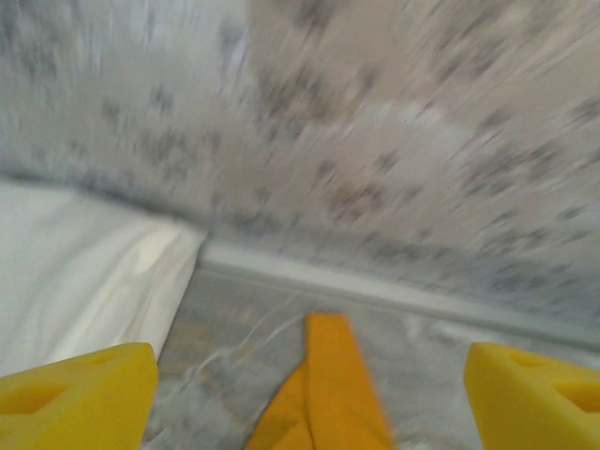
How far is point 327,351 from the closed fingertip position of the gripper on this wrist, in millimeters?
204

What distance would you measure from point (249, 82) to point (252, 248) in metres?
0.172

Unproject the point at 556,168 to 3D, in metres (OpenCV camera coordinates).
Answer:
(0.123, -0.028, 0.178)

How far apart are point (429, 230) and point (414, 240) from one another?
1.9 centimetres

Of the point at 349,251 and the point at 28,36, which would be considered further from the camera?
the point at 349,251

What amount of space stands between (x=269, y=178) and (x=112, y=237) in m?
0.114

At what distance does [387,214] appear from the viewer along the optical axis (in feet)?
0.784

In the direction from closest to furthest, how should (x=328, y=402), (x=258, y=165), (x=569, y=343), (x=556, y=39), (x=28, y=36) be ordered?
1. (x=556, y=39)
2. (x=28, y=36)
3. (x=258, y=165)
4. (x=328, y=402)
5. (x=569, y=343)

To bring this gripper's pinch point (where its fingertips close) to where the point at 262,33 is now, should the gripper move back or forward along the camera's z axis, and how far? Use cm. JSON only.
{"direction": "forward", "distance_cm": 4.3}

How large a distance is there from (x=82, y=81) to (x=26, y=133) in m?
0.076

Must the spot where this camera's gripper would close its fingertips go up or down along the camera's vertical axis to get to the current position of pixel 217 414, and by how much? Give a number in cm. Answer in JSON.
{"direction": "down", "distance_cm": 9.7}

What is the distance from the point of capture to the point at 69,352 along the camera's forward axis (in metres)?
0.210

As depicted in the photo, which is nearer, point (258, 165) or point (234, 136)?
point (234, 136)

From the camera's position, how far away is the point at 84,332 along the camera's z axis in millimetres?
216

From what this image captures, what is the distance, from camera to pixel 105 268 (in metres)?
0.233

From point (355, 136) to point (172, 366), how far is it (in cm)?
20.3

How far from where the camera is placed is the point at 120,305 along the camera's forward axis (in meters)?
0.229

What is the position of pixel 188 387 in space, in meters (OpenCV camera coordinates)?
(-0.081, 0.114, 0.257)

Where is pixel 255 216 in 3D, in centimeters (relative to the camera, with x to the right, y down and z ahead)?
(-3.6, -0.7, 26.7)

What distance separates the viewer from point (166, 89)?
169 millimetres

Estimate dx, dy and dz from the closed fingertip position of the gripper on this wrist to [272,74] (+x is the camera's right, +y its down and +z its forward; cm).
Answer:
(-1.5, -9.8, 6.0)

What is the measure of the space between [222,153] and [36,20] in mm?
96

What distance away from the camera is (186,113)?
0.597 ft

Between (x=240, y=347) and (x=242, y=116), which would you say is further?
(x=240, y=347)

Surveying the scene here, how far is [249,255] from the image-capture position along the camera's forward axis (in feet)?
1.006

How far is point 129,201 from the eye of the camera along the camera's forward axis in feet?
0.891

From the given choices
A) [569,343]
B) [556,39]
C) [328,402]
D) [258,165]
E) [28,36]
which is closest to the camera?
[556,39]
